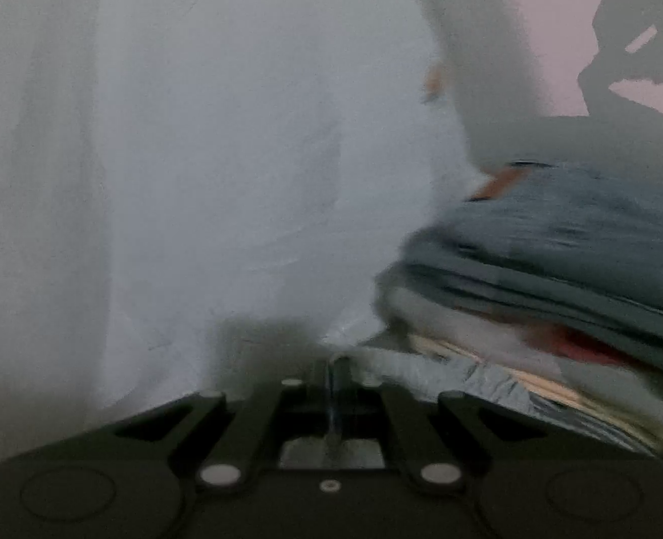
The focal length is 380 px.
The surface at (306, 201) from the surface at (355, 310), distance (centimeters)? Reply in plain English.
Around 12.0 cm.

What's the distance from my viewpoint to the surface at (162, 353) (centimeters)? Reply in plain English.
It's about 30.5 cm away.

Tell me whether the surface at (550, 204) is closer to the camera than the surface at (564, 282). (yes/no)
No

